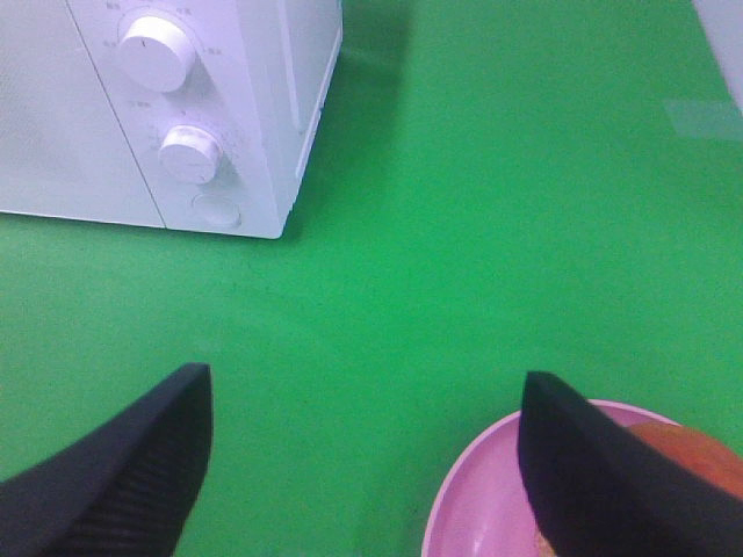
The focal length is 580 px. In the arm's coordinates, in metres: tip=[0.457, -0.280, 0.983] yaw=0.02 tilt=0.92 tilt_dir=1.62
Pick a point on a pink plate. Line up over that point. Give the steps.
Pink plate: at (481, 516)
Where the gripper would land: (384, 544)
Error right in the picture ≈ 0.054 m
Error up in the picture ≈ 0.012 m
Picture right, in the arm's axes = (cos(yaw), sin(yaw)) = (cos(0.02), sin(0.02)) = (1.000, 0.020)
Picture up, in the arm's axes = (-sin(yaw), cos(yaw)) = (-0.020, 1.000)
Move = error right × picture right + error up × picture up = 0.054 × (1.000, 0.020) + 0.012 × (-0.020, 1.000) = (0.054, 0.013) m
Goal = tip + move = (0.457, -0.280) + (0.054, 0.013) = (0.511, -0.267) m
Distance to move = √(0.054² + 0.013²) = 0.056 m
Lined up to begin with (within 0.02 m)? 0.056 ≥ 0.02, so no
